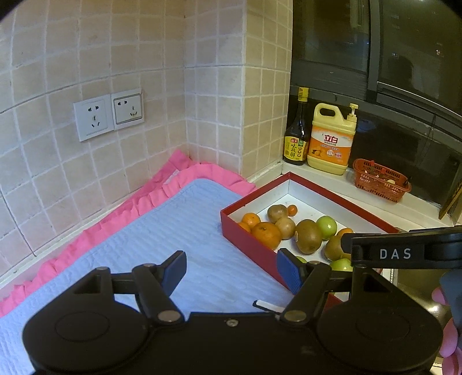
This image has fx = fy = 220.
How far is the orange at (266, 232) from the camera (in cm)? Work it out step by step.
Physical size ≈ 5.7 cm
Edge pixels: (255, 225), (280, 241)
Size in the image = √((280 - 255)² + (241 - 225)²) = 30 px
Depth = focal length · physical size / size in the image = 220 · 5.7 / 30 = 41.8 cm
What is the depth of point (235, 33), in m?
0.381
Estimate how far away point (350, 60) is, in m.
0.500
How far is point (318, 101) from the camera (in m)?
0.613
